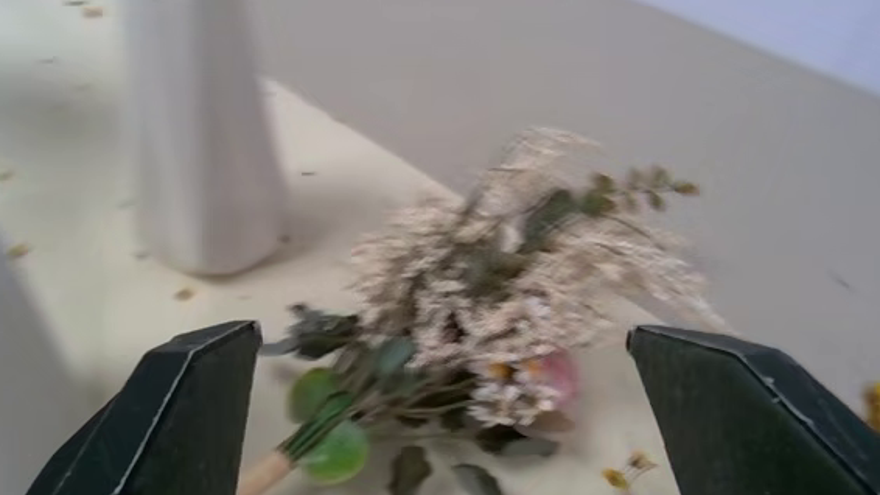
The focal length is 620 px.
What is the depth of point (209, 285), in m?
0.305
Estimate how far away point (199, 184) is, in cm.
28.3
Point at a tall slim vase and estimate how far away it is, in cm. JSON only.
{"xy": [212, 190], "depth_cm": 28.8}
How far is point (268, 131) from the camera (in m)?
0.292
